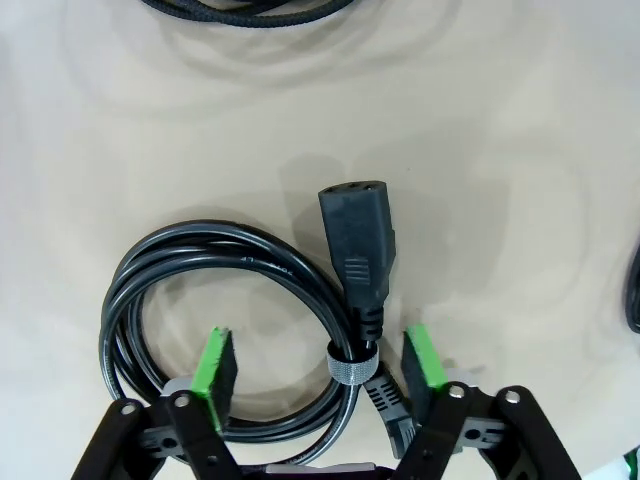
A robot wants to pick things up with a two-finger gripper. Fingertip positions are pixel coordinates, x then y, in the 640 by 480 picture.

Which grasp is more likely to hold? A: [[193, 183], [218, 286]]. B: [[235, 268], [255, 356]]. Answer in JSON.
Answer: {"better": "A", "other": "misses"}

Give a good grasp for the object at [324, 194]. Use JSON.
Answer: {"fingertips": [[202, 186], [225, 281]]}

